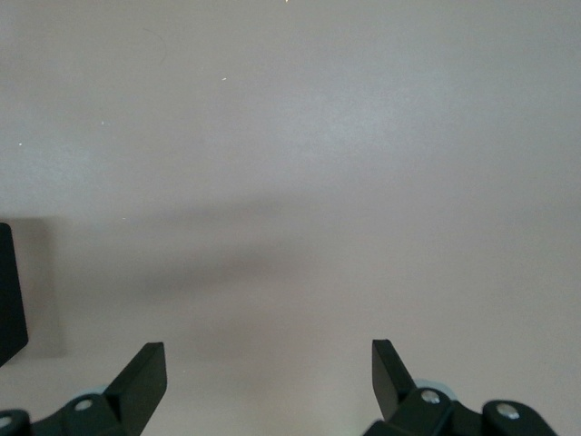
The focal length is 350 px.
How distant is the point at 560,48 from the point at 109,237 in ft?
2.536

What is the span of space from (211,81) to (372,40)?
255 mm

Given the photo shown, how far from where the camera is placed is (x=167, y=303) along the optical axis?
1.979 feet

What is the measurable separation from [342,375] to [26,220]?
0.602 metres

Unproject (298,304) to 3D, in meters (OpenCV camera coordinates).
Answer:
(0.009, 0.146, 0.602)

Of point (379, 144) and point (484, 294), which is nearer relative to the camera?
point (379, 144)

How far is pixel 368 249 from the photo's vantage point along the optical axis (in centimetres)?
58.6

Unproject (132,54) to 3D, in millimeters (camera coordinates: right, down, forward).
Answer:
(-246, -253, 536)

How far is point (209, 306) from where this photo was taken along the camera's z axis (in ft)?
1.980

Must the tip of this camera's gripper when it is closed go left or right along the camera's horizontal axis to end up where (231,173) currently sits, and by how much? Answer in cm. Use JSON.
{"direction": "left", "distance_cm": 8.9}

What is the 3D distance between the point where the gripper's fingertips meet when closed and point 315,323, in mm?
463

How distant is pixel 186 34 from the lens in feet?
1.742

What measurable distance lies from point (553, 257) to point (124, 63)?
0.764 m

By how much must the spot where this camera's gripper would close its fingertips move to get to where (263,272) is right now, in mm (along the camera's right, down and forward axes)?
(-38, 29, 429)

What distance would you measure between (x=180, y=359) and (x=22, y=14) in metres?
0.601

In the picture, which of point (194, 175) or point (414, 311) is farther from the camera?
point (414, 311)

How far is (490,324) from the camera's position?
1.991 ft

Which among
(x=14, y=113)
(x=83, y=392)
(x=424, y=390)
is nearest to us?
(x=424, y=390)

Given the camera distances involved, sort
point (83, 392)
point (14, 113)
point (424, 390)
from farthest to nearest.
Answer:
point (83, 392) > point (14, 113) > point (424, 390)

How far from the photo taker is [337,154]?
560mm

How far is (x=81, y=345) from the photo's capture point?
61.6 cm

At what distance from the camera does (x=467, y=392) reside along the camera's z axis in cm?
62.9

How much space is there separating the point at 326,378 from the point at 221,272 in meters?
0.268

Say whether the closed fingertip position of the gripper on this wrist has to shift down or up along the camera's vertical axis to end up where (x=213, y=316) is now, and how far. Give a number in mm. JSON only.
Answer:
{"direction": "down", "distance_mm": 108}

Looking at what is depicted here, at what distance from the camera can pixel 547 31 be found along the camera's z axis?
527 millimetres

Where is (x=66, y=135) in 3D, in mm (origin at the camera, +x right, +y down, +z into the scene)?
(-361, -134, 556)
